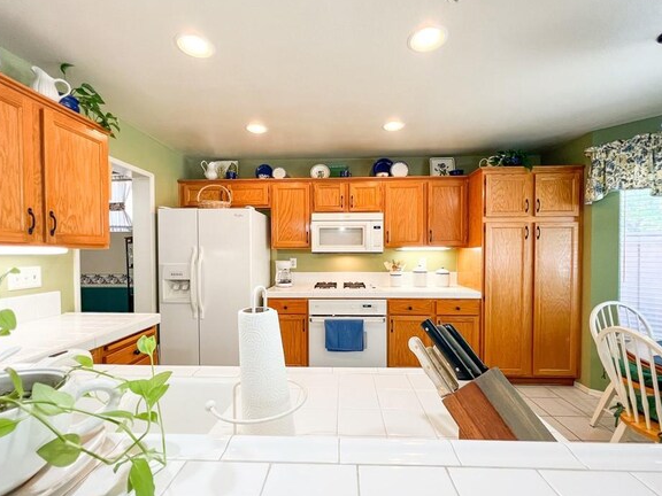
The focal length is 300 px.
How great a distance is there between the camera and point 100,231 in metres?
1.81

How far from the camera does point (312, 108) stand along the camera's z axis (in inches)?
89.1

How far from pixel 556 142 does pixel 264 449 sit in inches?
146

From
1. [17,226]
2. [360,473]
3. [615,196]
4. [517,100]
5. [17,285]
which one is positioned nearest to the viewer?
[360,473]

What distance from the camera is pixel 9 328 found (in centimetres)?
42

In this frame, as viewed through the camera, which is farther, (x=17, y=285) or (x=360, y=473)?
(x=17, y=285)

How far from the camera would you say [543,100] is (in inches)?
85.0

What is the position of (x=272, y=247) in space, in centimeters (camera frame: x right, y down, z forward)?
(-64, 0, 328)

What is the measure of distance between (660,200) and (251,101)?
333 cm

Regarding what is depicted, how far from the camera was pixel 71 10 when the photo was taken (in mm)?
1376

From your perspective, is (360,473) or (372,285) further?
(372,285)

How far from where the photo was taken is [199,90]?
202 cm

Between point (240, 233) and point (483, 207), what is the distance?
7.50 ft

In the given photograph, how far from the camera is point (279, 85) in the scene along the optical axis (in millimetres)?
1960

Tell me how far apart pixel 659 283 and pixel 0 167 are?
14.1ft

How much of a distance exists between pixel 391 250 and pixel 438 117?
1.50 metres

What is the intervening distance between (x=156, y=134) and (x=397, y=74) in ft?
7.31

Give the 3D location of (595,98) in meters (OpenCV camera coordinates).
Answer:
(1.88, -1.06, 2.12)

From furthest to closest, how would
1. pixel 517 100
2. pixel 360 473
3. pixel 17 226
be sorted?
pixel 517 100
pixel 17 226
pixel 360 473

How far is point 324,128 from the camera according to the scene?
2.61 m

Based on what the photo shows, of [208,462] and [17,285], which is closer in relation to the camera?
[208,462]

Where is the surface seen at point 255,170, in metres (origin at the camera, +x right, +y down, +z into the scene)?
(-0.88, -0.90, 3.51)

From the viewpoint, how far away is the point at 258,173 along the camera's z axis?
3333mm
